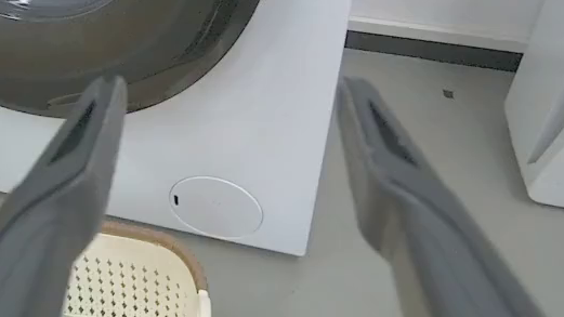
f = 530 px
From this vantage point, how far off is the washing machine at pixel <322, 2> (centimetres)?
42.7 centimetres
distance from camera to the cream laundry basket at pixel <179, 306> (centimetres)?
57.0 centimetres
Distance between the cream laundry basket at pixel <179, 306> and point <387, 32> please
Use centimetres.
65.5 centimetres
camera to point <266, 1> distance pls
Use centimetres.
43.3 centimetres
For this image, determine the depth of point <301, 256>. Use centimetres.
71.4 centimetres
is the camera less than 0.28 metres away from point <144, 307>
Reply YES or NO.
NO
